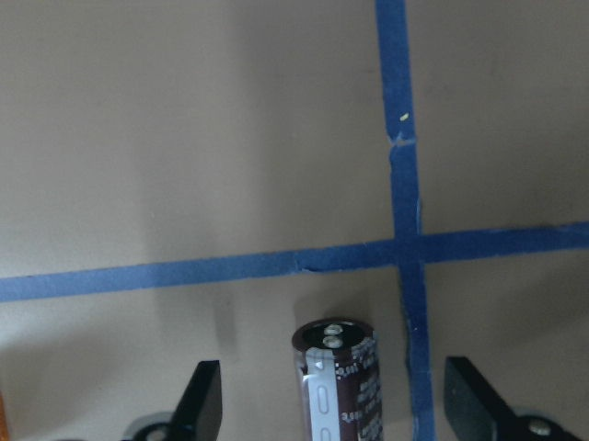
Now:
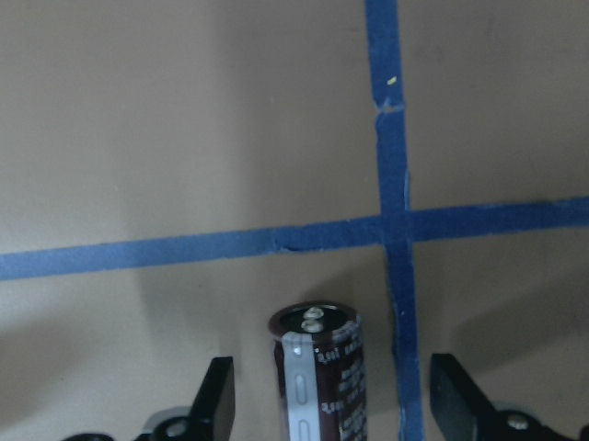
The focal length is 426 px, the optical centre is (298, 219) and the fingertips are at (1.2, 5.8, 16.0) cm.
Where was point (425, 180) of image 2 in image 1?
[436, 207]
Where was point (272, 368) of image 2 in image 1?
[296, 380]
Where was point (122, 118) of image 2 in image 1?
[158, 151]
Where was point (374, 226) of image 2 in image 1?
[388, 249]
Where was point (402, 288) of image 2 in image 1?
[415, 305]
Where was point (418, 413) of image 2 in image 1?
[431, 422]
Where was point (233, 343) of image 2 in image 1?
[258, 356]
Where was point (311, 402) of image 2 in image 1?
[332, 412]
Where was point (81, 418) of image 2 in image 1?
[117, 424]
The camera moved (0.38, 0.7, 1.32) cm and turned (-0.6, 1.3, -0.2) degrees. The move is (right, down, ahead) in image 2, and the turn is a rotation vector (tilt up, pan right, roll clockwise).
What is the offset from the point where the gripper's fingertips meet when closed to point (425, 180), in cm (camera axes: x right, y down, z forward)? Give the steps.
In image 1: (436, 207)
Lens distortion: small
With the camera's turn undone = (436, 207) rotated by (0.6, -1.3, 0.2) degrees = (425, 203)
Disparity in y = 203 − 180 = 23 px
Pixels from centre = 203 − 219 = -16 px
Depth = (focal length × move down − pixels from centre × move ahead) / disparity = (426 × 0.7 − (-16) × 1.32) / 23 = (298.2 − (-21.12)) / 23 = 319.32 / 23 = 13.9 cm
Right of the camera = (x − centre x) × depth / focal length = (425 − 298) × 13.9 / 426 = 4.1 cm
Down from the camera = (y − centre y) × depth / focal length = (180 − 219) × 13.9 / 426 = -1.3 cm
From the fingertips = (right, down, depth) − fingertips = (4.1, -1.3, 13.9) − (1.2, 5.8, 16.0) = (2.9, -7.1, -2.1) cm
Between the fingers? no
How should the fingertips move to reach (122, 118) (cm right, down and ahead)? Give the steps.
In image 1: (158, 151)
Lens distortion: small
With the camera's turn undone = (158, 151) rotated by (0.6, -1.3, 0.2) degrees = (147, 145)
Disparity in y = 145 − 118 = 27 px
Pixels from centre = 145 − 219 = -74 px
Depth = (focal length × move down − pixels from centre × move ahead) / disparity = (426 × 0.7 − (-74) × 1.32) / 27 = (298.2 − (-97.68)) / 27 = 395.88 / 27 = 14.7 cm
Right of the camera = (x − centre x) × depth / focal length = (122 − 298) × 14.7 / 426 = -6.1 cm
Down from the camera = (y − centre y) × depth / focal length = (118 − 219) × 14.7 / 426 = -3.5 cm
From the fingertips = (right, down, depth) − fingertips = (-6.1, -3.5, 14.7) − (1.2, 5.8, 16.0) = (-7.3, -9.3, -1.3) cm
Between the fingers? no
